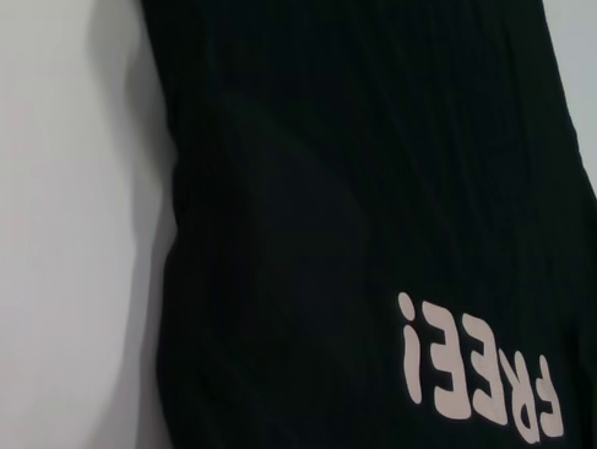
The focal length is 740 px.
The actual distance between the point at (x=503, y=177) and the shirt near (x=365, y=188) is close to 7 in.
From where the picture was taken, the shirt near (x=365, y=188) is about 14 in away.
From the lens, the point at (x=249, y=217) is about 9 in away.
